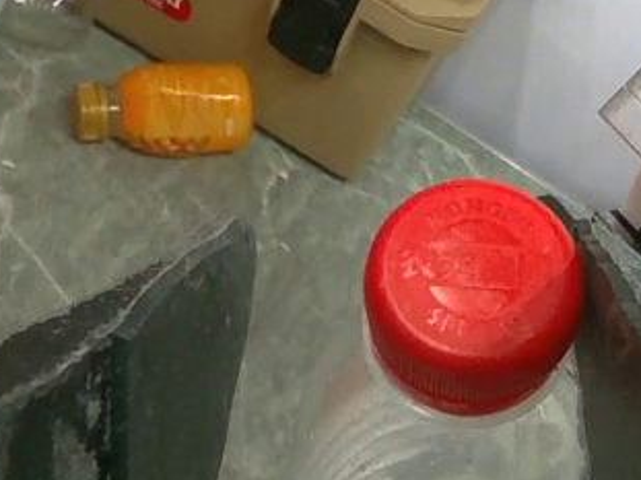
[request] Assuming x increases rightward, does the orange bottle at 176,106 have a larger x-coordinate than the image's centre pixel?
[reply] No.
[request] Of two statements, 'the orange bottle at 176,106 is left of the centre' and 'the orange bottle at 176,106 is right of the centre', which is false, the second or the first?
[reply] The second.
